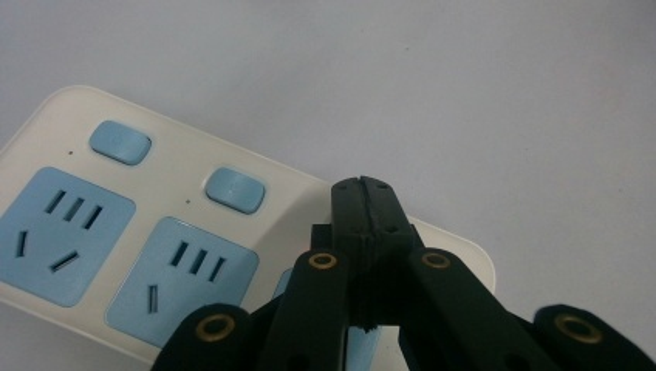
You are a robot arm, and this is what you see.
real distance the spot at (550, 95) to the spot at (392, 23): 9.2 centimeters
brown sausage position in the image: not found
depth reading for the spot at (393, 184): 15.0 centimeters
